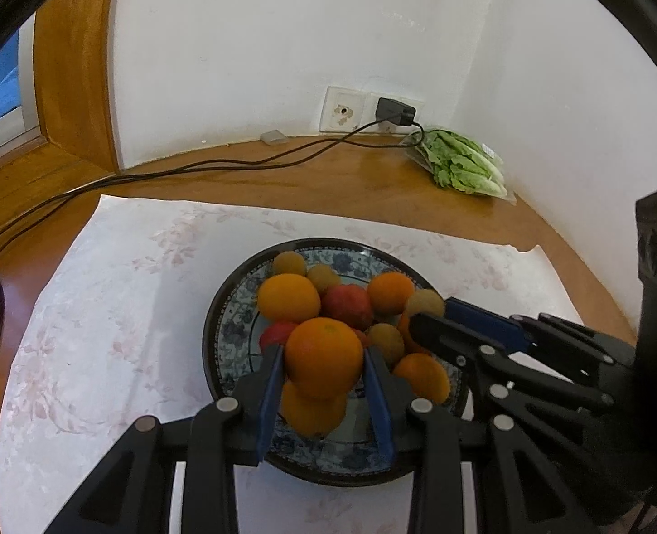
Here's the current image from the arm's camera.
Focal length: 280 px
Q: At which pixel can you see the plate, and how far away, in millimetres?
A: 223,316, 159 millimetres
